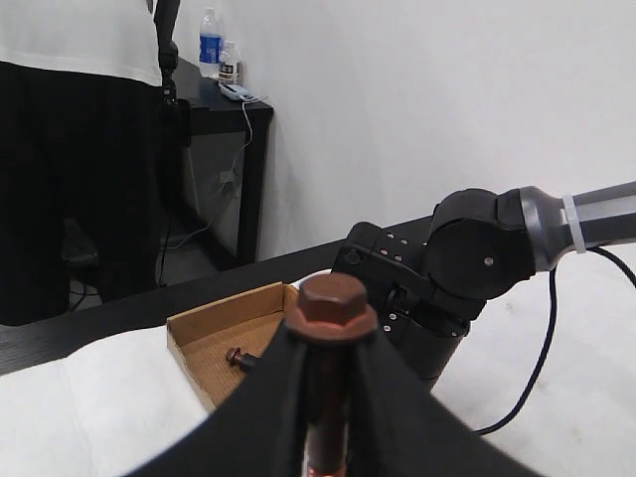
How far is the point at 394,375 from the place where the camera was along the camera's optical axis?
0.292 feet

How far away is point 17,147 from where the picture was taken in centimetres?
90.6

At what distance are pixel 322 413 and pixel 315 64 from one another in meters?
1.22

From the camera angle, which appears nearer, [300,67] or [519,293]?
[519,293]

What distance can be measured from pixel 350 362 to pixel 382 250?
0.26m

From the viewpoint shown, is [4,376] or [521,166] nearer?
[4,376]

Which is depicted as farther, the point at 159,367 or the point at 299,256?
the point at 299,256

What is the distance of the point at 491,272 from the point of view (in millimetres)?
334

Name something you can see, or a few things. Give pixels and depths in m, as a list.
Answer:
- dark table (214, 99): 1.479 m
- box (204, 333): 0.571 m

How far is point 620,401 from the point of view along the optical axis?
56.1cm

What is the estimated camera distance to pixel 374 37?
1.06 m

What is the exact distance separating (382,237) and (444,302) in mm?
67

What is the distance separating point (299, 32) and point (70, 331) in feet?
3.15

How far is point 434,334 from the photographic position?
1.154 ft

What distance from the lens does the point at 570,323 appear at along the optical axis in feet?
2.25

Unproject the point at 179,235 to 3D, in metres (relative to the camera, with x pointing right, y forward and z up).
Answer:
(-0.597, 2.104, -0.076)

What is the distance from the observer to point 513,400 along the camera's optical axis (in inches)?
21.44

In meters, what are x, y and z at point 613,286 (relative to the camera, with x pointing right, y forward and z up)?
(0.468, 0.788, -0.111)
